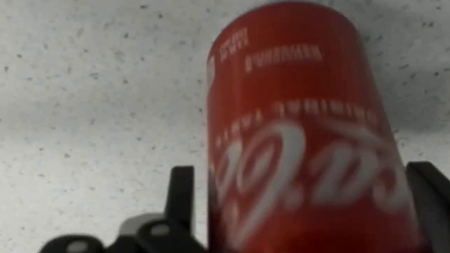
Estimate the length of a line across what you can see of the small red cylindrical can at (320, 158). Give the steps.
Real span ≈ 5.7 cm
Edges: (209, 196), (392, 135)
Apparent span = √((392 - 209)² + (196 - 135)²) = 193 px
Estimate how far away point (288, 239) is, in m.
0.126
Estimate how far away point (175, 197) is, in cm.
13.9
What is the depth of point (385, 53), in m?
0.186
